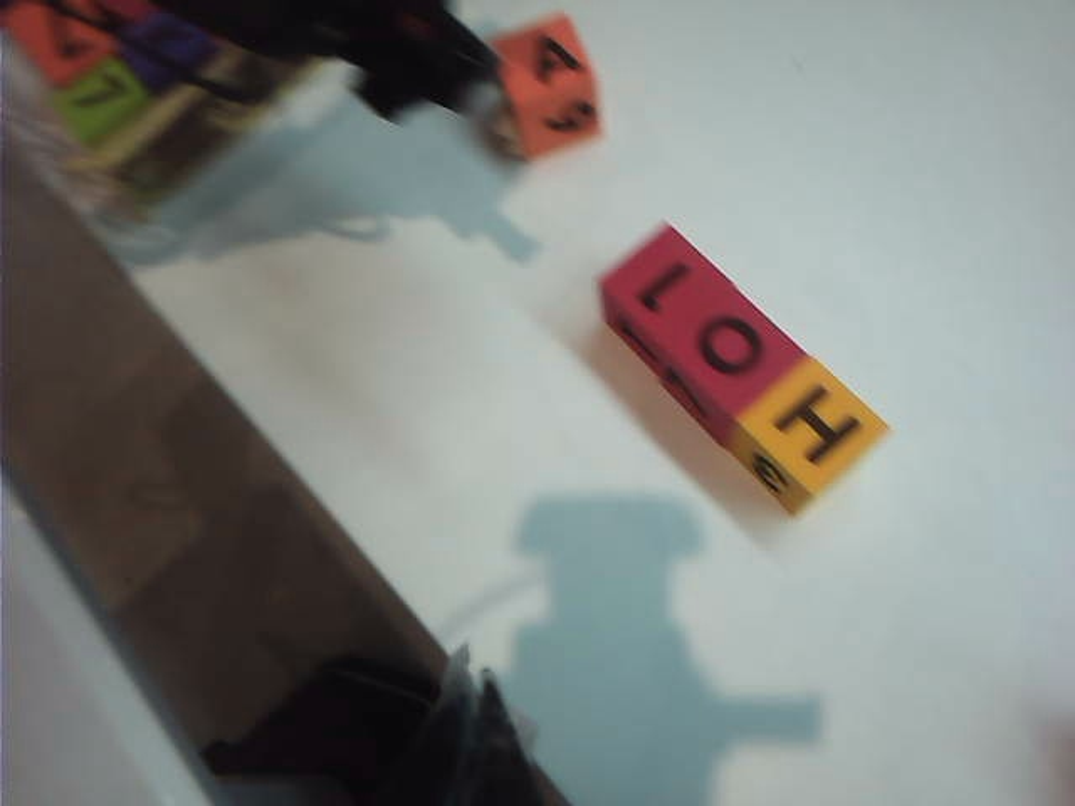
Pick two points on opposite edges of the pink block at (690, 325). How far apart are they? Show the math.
Physical span ≈ 9.3 cm
Opposite edges: (625, 260), (759, 395)
Apparent span = √((759 - 625)² + (395 - 260)²) = 190 px
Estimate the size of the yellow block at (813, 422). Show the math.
Physical span ≈ 6.1 cm
Opposite edges: (756, 476), (848, 390)
Apparent span = √((848 - 756)² + (476 - 390)²) = 126 px
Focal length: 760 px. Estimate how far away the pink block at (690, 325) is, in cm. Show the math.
Distance from the camera = focal length × physical span / apparent span = 760 × 9.3 / 190 = 37.2 cm
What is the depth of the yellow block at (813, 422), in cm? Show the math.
Distance from the camera = focal length × physical span / apparent span = 760 × 6.1 / 126 = 36.8 cm
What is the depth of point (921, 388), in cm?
40.9
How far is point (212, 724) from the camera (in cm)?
114.2
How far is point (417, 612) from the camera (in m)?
0.403
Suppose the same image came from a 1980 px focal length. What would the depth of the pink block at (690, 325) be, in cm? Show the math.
Distance from the camera = focal length × physical span / apparent span = 1980 × 9.3 / 190 = 96.9 cm
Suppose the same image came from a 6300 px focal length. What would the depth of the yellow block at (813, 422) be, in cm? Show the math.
Distance from the camera = focal length × physical span / apparent span = 6300 × 6.1 / 126 = 305.0 cm
